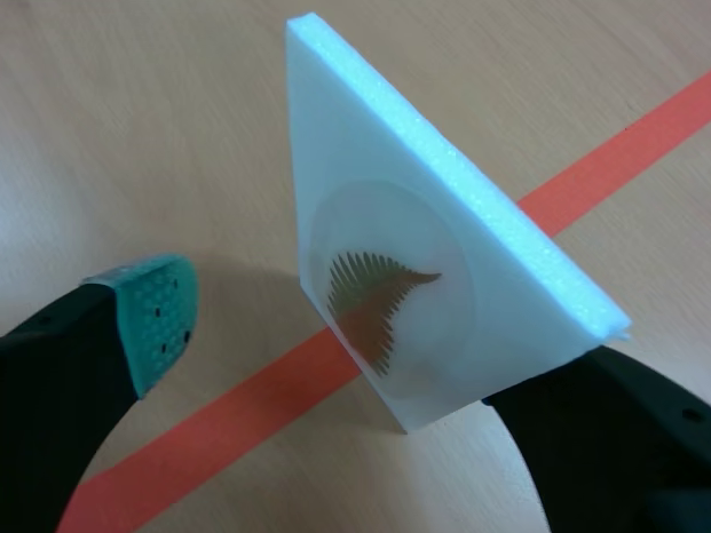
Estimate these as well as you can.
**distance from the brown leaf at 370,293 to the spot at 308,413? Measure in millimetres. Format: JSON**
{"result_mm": 64}

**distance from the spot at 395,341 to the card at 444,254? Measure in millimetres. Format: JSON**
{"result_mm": 45}

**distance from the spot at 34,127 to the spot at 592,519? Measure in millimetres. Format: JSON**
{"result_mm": 238}

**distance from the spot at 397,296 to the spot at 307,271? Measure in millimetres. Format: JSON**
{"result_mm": 53}

